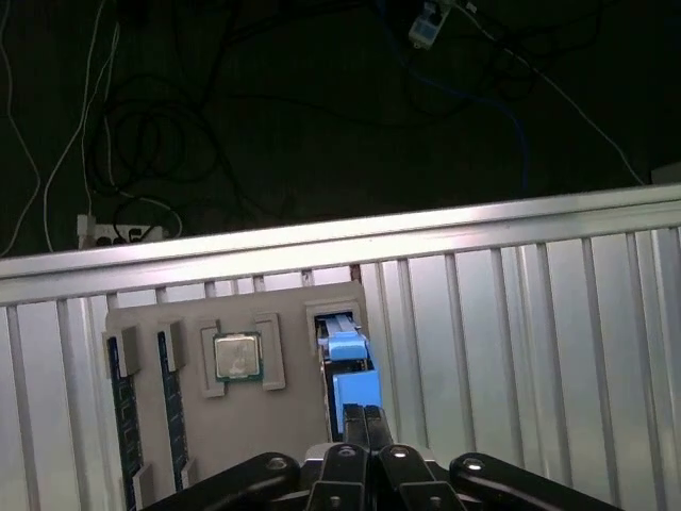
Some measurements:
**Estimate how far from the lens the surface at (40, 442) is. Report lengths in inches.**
13.2

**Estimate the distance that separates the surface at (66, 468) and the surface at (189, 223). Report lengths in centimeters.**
89.1

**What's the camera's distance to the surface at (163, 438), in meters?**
0.330

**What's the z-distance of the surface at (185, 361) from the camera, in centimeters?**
32.9

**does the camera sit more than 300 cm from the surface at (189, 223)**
No.

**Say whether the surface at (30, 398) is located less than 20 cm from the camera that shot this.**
No.

